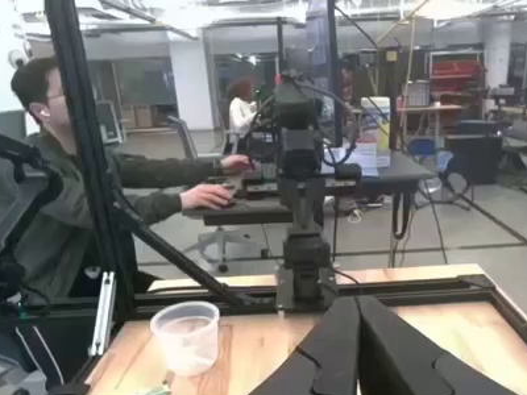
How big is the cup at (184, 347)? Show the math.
Physical span ≈ 11.5 cm
Edges: (184, 303), (184, 375)
Span in the image = 375 − 303 = 72 px
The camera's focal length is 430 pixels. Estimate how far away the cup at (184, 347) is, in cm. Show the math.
Distance = focal length × physical span ÷ span in the image = 430 × 11.5 ÷ 72 = 68.7 cm
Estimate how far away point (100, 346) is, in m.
0.726
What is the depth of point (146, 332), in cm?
78.5
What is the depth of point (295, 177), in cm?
65.0
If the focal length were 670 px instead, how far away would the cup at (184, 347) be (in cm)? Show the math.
Distance = focal length × physical span ÷ span in the image = 670 × 11.5 ÷ 72 = 107.0 cm
